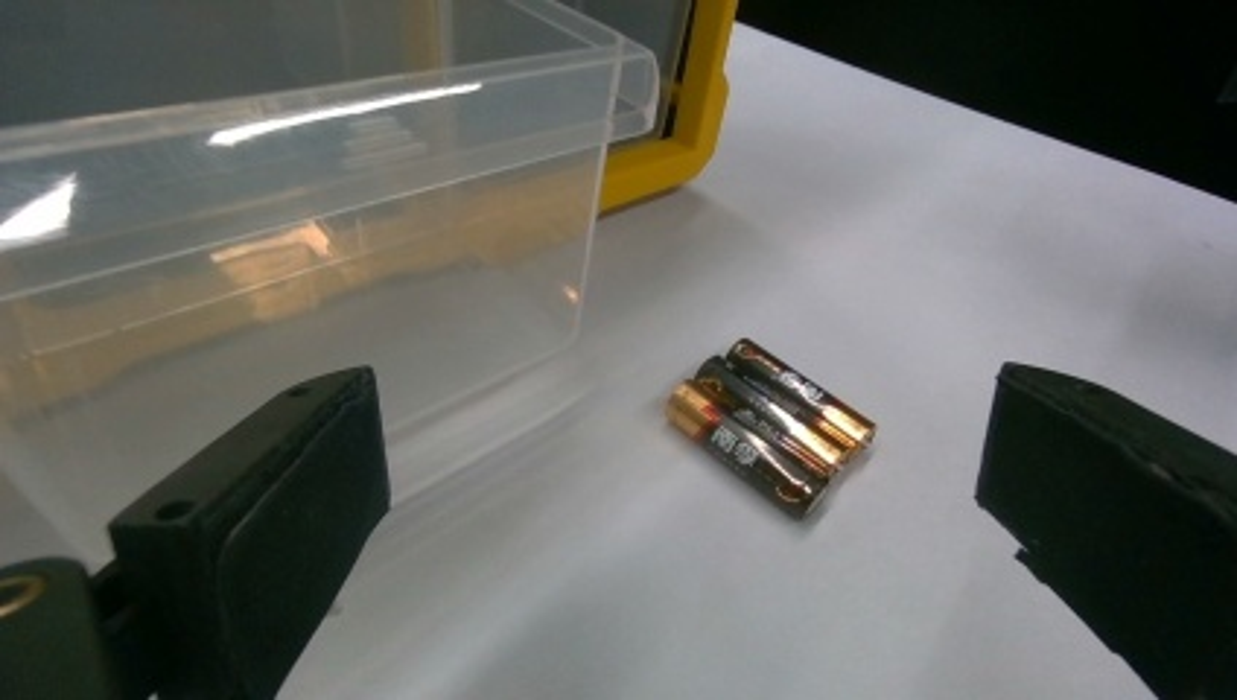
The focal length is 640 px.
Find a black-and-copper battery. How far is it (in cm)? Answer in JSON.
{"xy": [771, 473], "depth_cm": 17.5}
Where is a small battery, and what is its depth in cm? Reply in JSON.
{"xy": [821, 450], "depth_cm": 17.8}
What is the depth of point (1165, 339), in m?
0.266
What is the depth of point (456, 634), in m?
0.138
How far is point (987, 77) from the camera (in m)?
0.640
